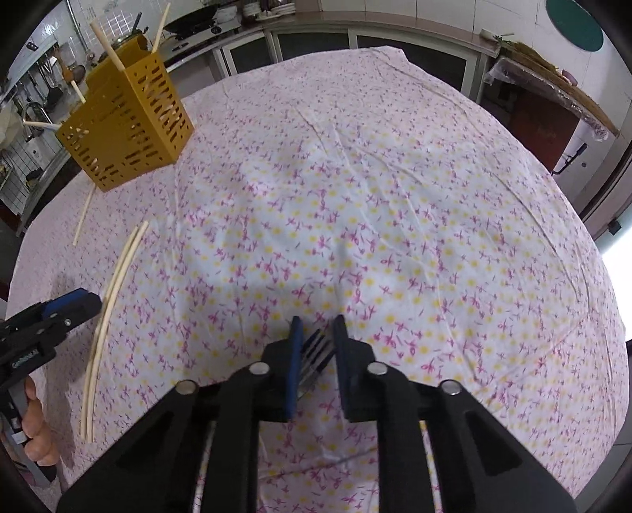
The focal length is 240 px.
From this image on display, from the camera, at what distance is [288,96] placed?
0.25m

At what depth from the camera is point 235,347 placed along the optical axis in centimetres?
12.7

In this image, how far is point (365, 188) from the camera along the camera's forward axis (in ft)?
0.54

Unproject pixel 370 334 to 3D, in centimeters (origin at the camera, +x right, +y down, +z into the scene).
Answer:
(2.8, 4.0, 12.1)

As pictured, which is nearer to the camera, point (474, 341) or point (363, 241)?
point (474, 341)

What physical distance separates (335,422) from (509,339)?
110 mm

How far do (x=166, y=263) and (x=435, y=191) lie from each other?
8.12 inches

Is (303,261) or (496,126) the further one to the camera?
(496,126)

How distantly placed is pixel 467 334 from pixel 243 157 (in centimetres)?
22.0

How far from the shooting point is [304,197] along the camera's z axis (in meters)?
0.17

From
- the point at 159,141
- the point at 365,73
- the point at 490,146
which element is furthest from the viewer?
the point at 365,73

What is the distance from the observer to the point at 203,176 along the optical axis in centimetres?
19.7

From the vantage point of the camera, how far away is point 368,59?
296 millimetres

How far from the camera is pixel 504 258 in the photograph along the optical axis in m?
0.12

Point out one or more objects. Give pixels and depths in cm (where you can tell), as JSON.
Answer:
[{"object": "metal fork", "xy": [314, 357], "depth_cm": 11.9}, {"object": "single chopstick", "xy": [82, 219]}, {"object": "yellow slotted utensil holder", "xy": [126, 130], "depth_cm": 17.3}, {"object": "flower-print tablecloth", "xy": [395, 205], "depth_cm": 15.4}]

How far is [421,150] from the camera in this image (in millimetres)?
176

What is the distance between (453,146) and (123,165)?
35.9cm

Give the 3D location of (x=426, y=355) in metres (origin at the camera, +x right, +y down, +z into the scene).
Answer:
(0.058, 0.051, 0.111)
